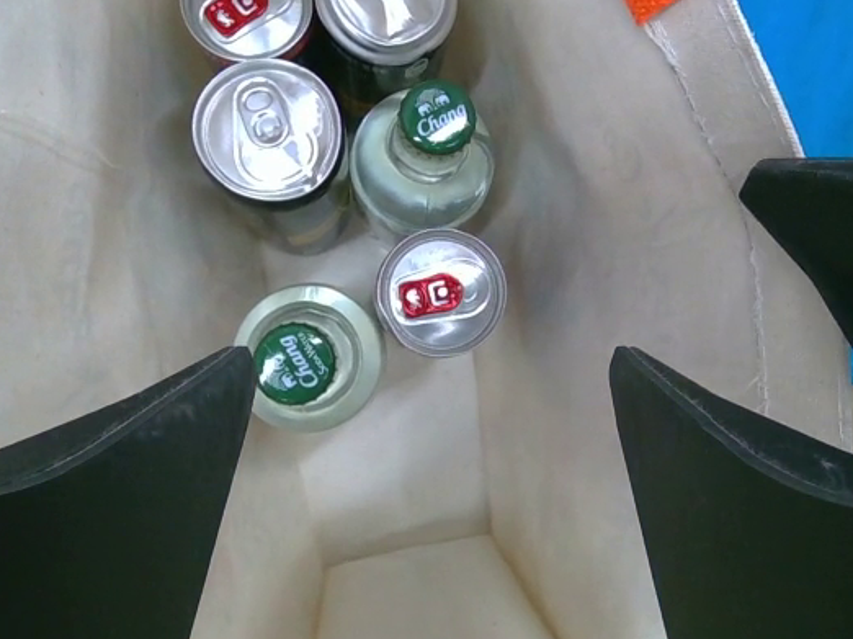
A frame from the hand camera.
[request] Which of the silver-topped beverage can @ <247, 5> or the green-capped bottle @ <422, 152> sits with a smaller gap to the image's lower border?
(a) the silver-topped beverage can (b) the green-capped bottle
[reply] b
[request] Would you be wrong to say the silver-topped beverage can @ <247, 5> is in neither the centre nor the left of the picture?
(a) no (b) yes
[reply] b
[request] Sweeping the silver-topped beverage can @ <247, 5> farther from the silver can @ <440, 298>: fingers go on which side of the silver-topped beverage can @ <247, 5>, left or right, in the camera view?
(a) left (b) right
[reply] b
